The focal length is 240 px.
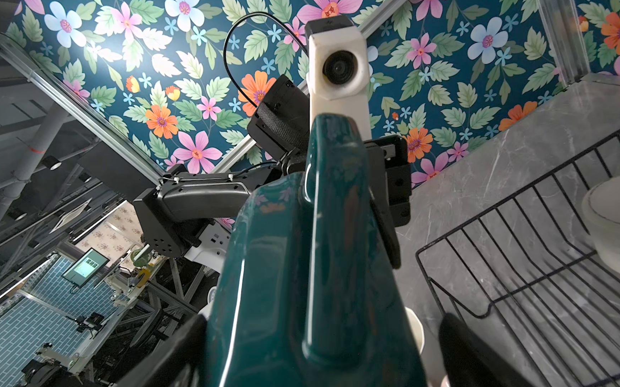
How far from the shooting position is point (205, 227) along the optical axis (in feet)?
1.47

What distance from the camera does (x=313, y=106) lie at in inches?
6.04

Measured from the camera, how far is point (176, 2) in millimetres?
567

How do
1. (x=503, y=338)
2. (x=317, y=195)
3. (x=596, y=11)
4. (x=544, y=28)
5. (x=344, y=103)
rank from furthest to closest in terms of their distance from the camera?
1. (x=544, y=28)
2. (x=596, y=11)
3. (x=503, y=338)
4. (x=344, y=103)
5. (x=317, y=195)

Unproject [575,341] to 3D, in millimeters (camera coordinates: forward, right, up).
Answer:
(272, 311, -163)

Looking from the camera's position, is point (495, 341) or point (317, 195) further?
point (495, 341)

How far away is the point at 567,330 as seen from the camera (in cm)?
28.2

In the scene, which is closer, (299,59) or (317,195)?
(317,195)

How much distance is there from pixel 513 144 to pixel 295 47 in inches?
21.75

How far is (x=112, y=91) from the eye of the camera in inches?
26.72

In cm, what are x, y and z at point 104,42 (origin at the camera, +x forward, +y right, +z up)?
(62.1, -51.9, 35.7)

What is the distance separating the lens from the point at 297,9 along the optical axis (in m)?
0.55

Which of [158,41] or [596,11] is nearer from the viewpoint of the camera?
[596,11]

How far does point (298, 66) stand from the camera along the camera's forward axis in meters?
0.61

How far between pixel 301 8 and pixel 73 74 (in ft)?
2.08

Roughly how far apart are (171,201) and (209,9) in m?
0.46

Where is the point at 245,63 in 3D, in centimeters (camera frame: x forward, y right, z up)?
(61.5, -16.4, 31.2)

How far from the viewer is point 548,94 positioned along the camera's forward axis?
1.865ft

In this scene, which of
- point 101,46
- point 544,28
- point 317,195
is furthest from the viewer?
point 101,46

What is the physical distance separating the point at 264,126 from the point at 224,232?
284 millimetres

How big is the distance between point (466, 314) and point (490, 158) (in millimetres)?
357

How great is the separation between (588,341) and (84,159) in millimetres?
1276

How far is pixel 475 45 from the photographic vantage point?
53.8 centimetres
